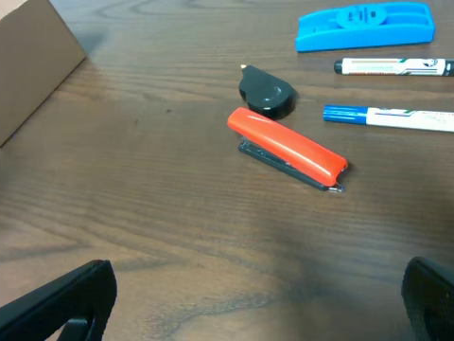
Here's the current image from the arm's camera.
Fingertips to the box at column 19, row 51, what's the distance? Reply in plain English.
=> The straight-line distance between the gripper tips and the box at column 19, row 51 is 44.0 cm.
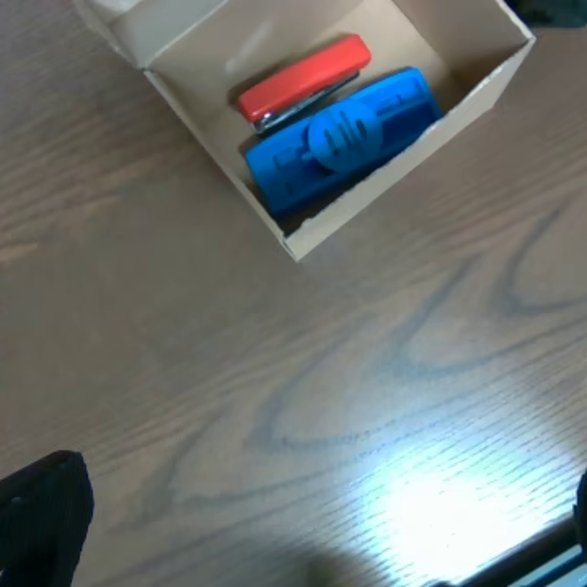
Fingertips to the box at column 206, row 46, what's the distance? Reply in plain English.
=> The straight-line distance between the gripper tips and the box at column 206, row 46 is 33.2 cm.
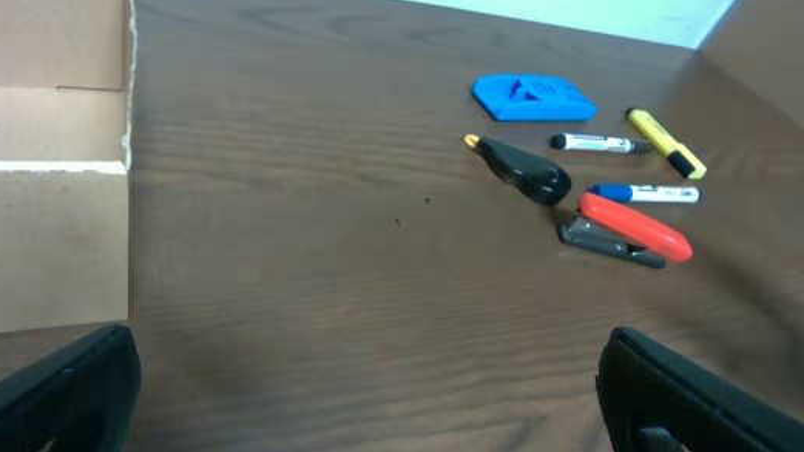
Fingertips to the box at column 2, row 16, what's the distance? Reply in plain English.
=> The straight-line distance between the gripper tips and the box at column 2, row 16 is 32.5 cm.
